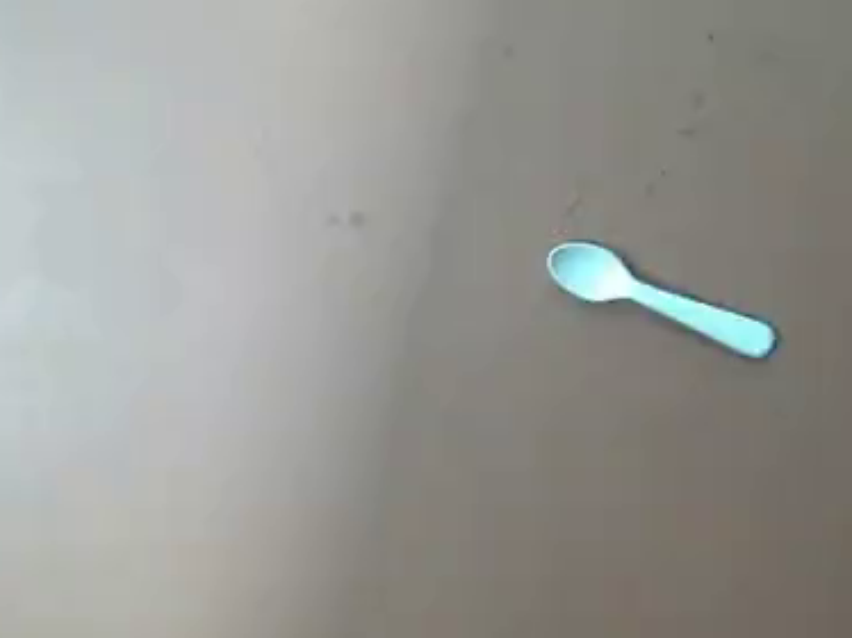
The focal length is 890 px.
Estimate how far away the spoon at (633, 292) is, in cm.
58.1
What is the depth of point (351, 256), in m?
0.55
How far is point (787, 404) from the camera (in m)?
0.59
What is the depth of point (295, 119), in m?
0.53
